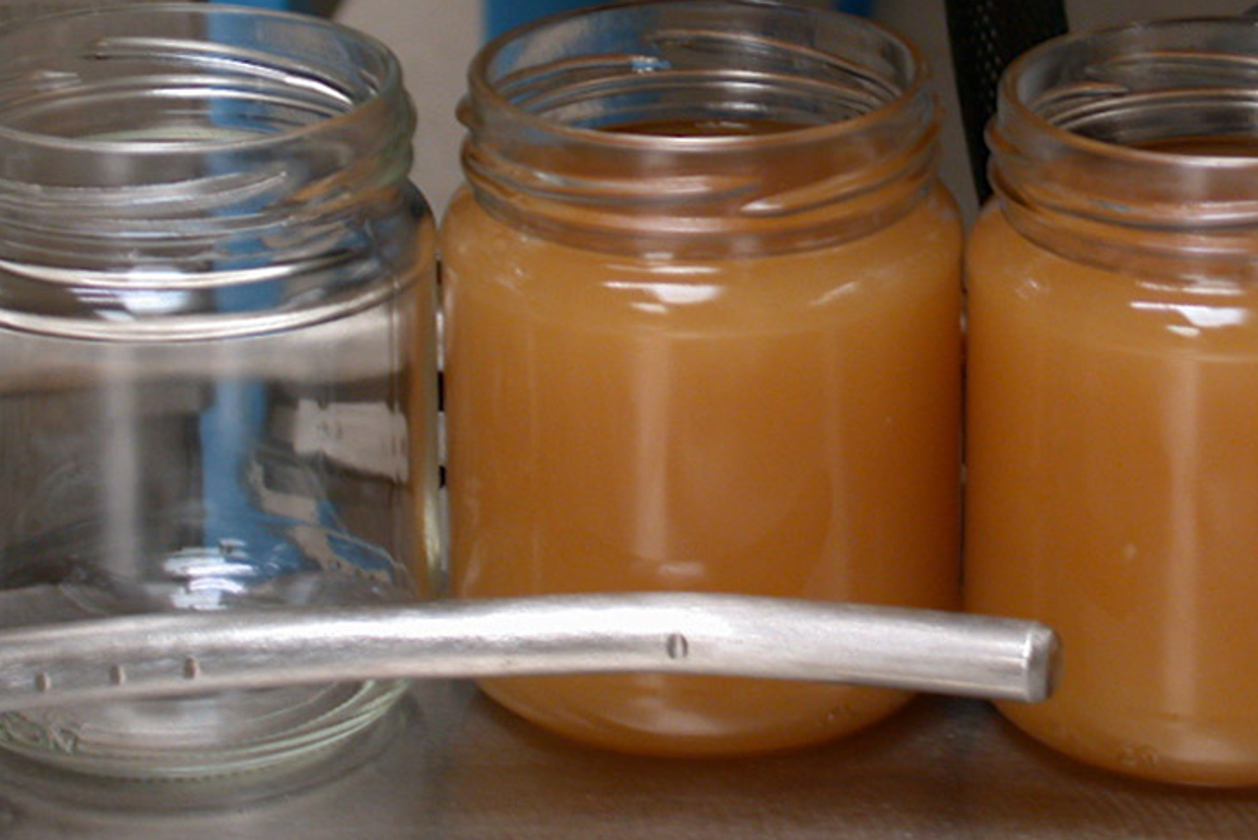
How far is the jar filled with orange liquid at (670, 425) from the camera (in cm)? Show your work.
Endpoints: (703, 0), (703, 755)
Actual span ≈ 10.6 cm
Apparent span = 755 − 0 = 755 px
Focal length ≈ 4730 px
Distance = focal length × actual span / apparent span = 4730 × 10.6 / 755 = 66.4 cm
